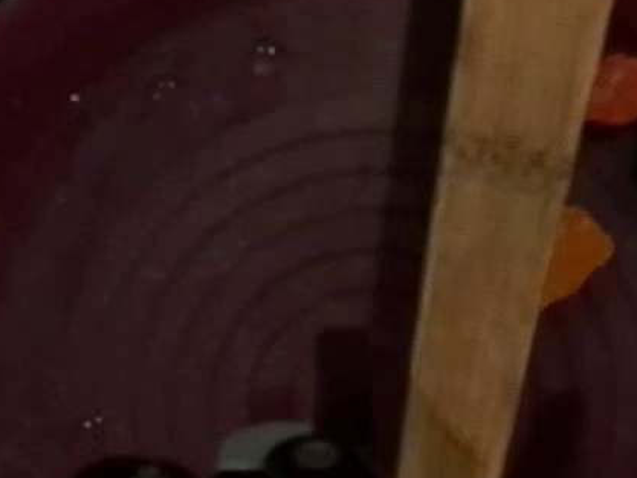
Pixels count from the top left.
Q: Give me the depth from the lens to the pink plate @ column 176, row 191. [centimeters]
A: Roughly 19.6 cm from the viewpoint.
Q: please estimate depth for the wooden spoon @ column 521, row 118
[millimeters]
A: I'd say 166 mm.
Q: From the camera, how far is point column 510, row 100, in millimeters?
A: I'd estimate 166 mm.
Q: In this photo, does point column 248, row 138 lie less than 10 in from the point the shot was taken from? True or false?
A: True
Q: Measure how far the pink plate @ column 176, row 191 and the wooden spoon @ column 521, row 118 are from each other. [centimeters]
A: Somewhere around 6.3 cm.
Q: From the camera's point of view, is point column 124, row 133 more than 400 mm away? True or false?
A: False
